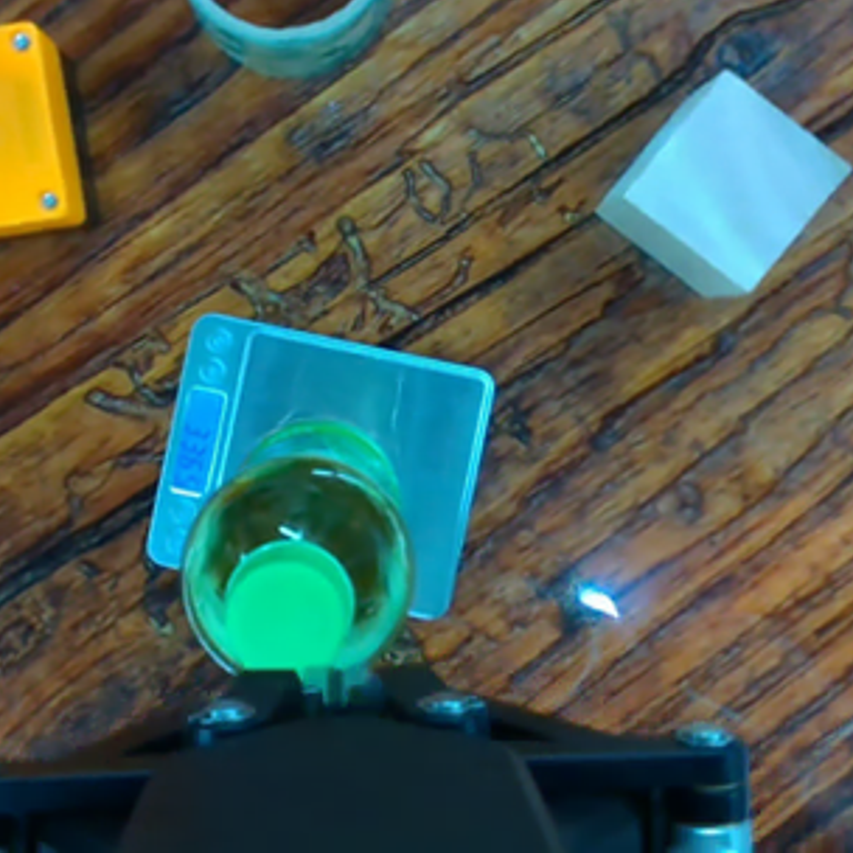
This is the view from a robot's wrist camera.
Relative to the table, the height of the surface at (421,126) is 0.0 centimetres.
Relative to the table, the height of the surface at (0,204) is 6.2 centimetres.
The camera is 52.6 centimetres above the table.
